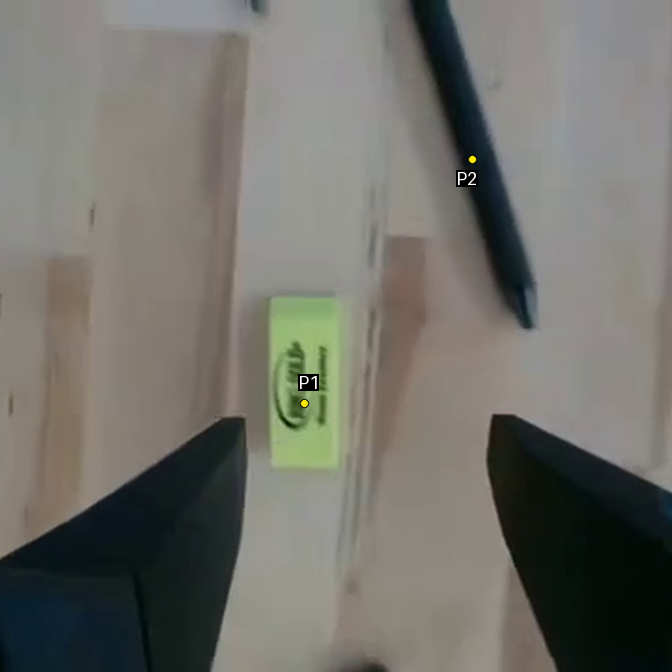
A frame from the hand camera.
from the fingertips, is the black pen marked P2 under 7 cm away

Nope.

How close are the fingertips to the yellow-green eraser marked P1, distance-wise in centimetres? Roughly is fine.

7 cm.

